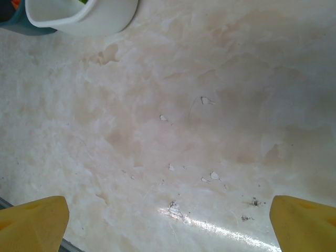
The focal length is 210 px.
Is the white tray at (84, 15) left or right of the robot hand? Left.
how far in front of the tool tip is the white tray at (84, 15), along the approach 16.4 cm.
